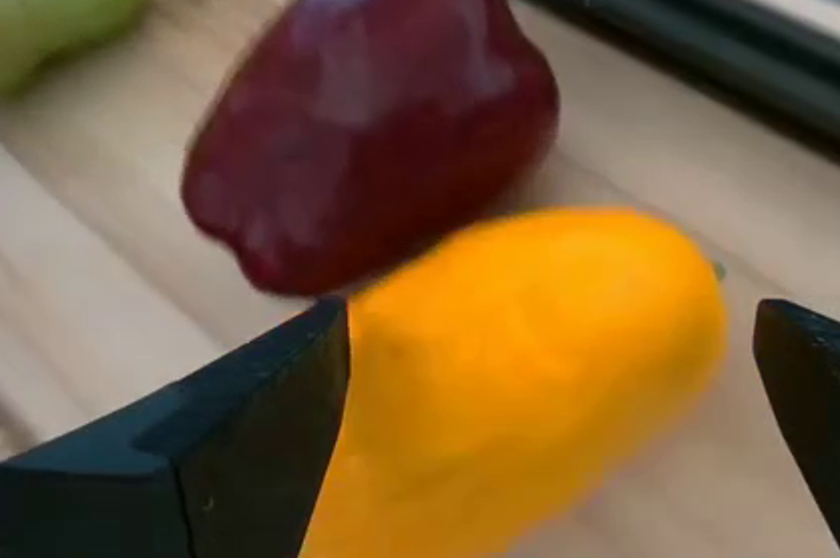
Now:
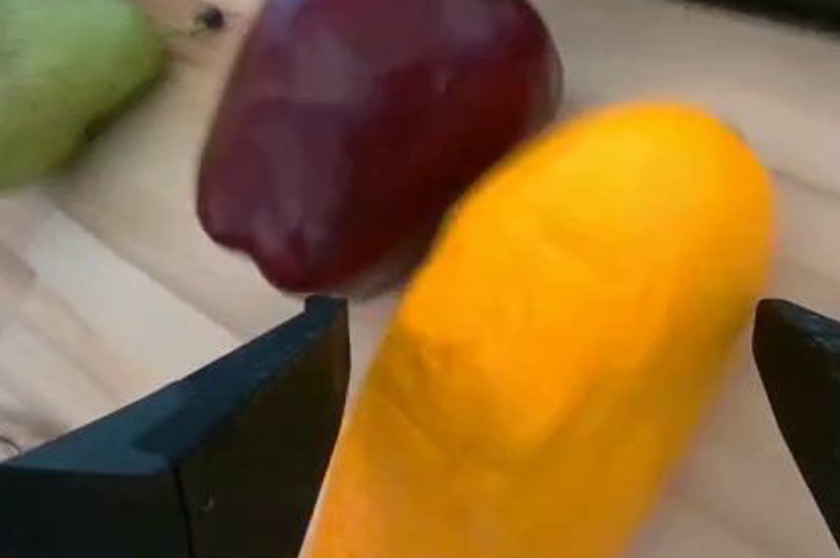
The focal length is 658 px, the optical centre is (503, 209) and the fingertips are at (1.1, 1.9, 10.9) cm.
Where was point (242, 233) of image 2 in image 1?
[229, 228]
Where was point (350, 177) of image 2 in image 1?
[349, 194]
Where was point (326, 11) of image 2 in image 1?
[362, 34]
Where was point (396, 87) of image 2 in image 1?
[413, 120]
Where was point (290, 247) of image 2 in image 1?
[277, 250]
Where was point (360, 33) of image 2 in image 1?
[391, 63]
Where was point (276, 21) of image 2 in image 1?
[307, 30]
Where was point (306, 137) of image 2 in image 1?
[315, 149]
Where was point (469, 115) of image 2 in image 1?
[472, 157]
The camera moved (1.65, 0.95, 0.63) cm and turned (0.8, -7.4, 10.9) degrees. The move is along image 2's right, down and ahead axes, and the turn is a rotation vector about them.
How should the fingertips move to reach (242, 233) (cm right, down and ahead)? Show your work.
In image 1: (229, 228)
Lens distortion: small
With the camera's turn undone = (229, 228) rotated by (-0.8, 7.4, -10.9) degrees = (332, 278)
Shift in x = 332 - 242 = 90 px
Pixels from centre = 332 - 503 = -171 px
Depth = (focal length * move right - pixels from centre * move ahead) / shift = (658 * 1.65 - (-171) * 0.63) / 90 = (1085.7 - (-107.73)) / 90 = 1193.43 / 90 = 13.3 cm
Right of the camera = (x - centre x) * depth / focal length = (242 - 503) * 13.3 / 658 = -5.3 cm
Down from the camera = (y - centre y) * depth / focal length = (233 - 209) * 13.3 / 658 = 0.5 cm
Offset = (right, down, depth) - fingertips = (-5.3, 0.5, 13.3) - (1.1, 1.9, 10.9) = (-6.4, -1.4, 2.4) cm
Between the fingers? no
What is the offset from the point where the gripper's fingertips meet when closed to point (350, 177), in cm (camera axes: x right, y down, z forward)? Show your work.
In image 1: (349, 194)
Lens distortion: small
With the camera's turn undone = (349, 194) rotated by (-0.8, 7.4, -10.9) degrees = (437, 224)
Shift in x = 437 - 350 = 87 px
Pixels from centre = 437 - 503 = -66 px
Depth = (focal length * move right - pixels from centre * move ahead) / shift = (658 * 1.65 - (-66) * 0.63) / 87 = (1085.7 - (-41.58)) / 87 = 1127.28 / 87 = 13.0 cm
Right of the camera = (x - centre x) * depth / focal length = (350 - 503) * 13.0 / 658 = -3.0 cm
Down from the camera = (y - centre y) * depth / focal length = (177 - 209) * 13.0 / 658 = -0.6 cm
Offset = (right, down, depth) - fingertips = (-3.0, -0.6, 13.0) - (1.1, 1.9, 10.9) = (-4.1, -2.5, 2.1) cm
Between the fingers? no
